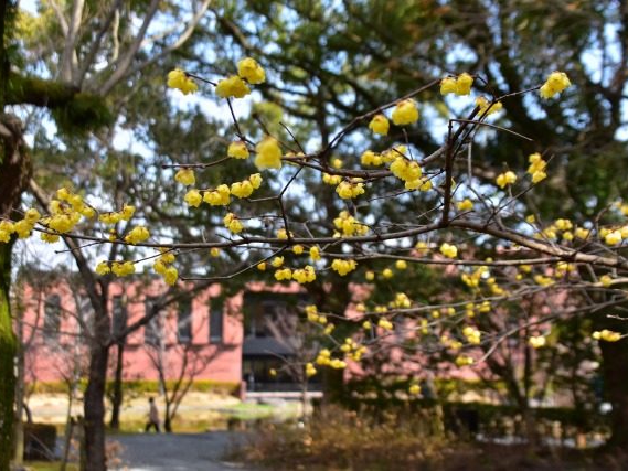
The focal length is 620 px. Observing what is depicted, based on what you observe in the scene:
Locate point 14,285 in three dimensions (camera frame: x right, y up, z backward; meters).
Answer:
(-4.75, -0.79, -9.73)

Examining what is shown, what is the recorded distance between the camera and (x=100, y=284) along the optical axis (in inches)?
313

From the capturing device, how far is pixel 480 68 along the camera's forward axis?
995 cm

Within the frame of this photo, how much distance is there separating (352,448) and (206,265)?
4506mm

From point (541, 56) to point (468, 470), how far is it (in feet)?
22.6

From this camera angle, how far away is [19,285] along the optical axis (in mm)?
9672

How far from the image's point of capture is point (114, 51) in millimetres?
8757

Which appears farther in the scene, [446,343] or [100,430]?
[100,430]

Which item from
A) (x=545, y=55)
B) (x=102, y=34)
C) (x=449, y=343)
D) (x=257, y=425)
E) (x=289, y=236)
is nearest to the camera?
(x=289, y=236)

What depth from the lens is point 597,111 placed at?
1039 centimetres

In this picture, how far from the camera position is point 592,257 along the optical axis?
136 inches

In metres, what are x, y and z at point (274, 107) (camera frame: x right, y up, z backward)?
(-0.85, 2.74, -13.21)

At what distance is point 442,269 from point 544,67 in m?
3.54

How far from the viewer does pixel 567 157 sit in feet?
33.9

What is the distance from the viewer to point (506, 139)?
11.2 meters

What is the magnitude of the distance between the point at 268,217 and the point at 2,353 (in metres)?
3.01

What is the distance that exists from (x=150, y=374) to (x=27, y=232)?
3191 centimetres

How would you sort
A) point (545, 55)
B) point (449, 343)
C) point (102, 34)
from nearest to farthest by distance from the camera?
point (449, 343) < point (102, 34) < point (545, 55)

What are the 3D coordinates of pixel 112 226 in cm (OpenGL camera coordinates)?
(-262, 11, -796)

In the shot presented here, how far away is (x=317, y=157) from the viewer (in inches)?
87.4

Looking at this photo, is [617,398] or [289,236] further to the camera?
[617,398]

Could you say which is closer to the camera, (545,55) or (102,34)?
(102,34)

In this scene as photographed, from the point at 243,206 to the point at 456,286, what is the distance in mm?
3947
